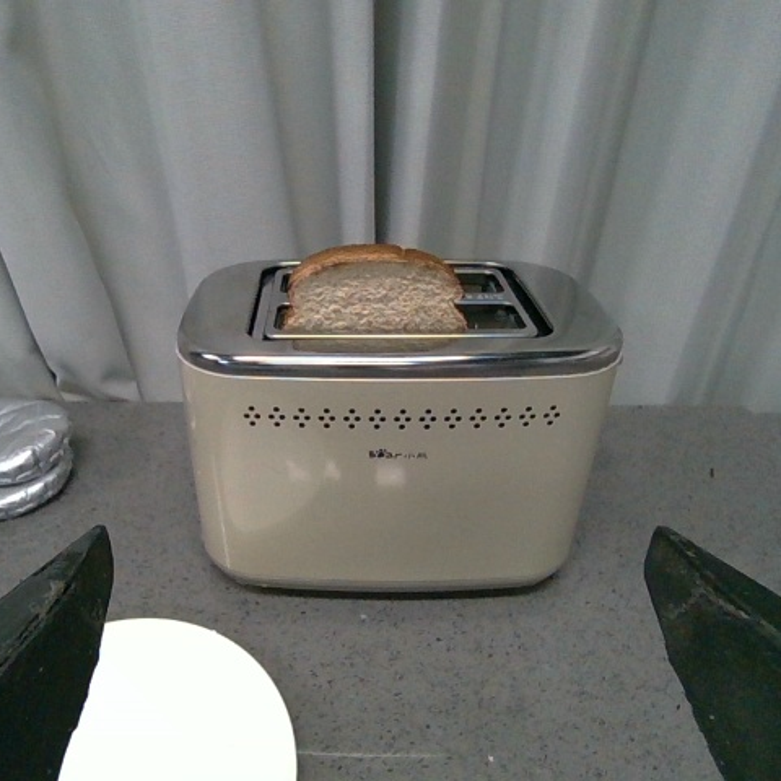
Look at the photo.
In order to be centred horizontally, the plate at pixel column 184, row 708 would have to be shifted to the right.
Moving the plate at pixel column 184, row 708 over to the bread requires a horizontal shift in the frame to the right.
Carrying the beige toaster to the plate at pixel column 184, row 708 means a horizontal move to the left in the frame.
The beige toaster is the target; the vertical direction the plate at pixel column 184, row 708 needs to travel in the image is up.
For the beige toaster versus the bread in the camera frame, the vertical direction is down.
